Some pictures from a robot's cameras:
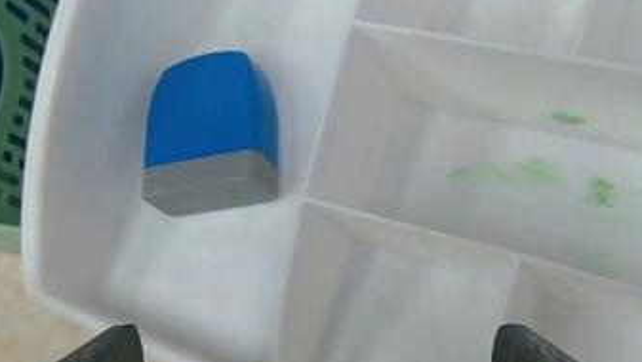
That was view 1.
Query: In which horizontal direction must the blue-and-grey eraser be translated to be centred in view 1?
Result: Right.
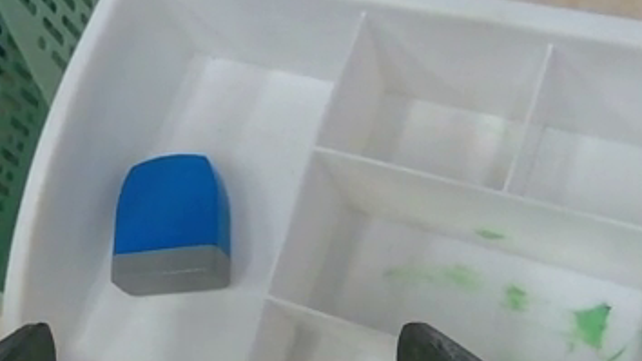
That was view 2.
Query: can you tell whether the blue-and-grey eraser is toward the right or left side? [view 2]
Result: Left.
